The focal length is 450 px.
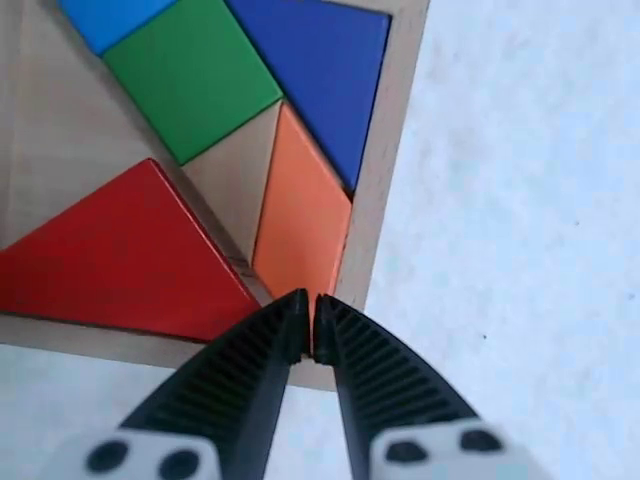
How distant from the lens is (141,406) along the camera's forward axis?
0.277ft

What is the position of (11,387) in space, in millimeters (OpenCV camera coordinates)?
(-101, 46, 142)

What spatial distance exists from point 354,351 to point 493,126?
82mm

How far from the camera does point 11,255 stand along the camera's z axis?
12.5 cm

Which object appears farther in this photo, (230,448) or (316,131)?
(316,131)

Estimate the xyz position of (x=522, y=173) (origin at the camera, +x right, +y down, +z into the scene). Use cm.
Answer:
(5.9, -2.1, 14.0)

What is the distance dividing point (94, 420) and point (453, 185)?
0.447 ft

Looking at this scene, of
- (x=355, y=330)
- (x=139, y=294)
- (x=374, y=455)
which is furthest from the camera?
(x=139, y=294)

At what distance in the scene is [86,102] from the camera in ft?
0.42

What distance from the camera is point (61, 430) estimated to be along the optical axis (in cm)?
14.5

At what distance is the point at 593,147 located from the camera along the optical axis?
0.460 feet

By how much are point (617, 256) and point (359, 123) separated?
9.5 centimetres

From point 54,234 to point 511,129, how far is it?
136 mm

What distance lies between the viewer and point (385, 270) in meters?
0.14

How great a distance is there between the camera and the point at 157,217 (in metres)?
0.13

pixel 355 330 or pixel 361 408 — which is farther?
pixel 355 330

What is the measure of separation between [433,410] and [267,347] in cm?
4.1

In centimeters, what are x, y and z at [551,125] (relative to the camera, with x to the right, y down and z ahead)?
(6.7, -3.5, 13.8)

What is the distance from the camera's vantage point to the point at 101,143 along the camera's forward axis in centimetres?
13.0

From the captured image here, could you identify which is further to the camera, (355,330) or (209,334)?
(209,334)

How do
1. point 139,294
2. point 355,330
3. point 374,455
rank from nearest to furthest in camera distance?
point 374,455
point 355,330
point 139,294

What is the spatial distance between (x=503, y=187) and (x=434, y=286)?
3.7cm

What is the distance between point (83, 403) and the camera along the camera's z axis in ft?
0.47
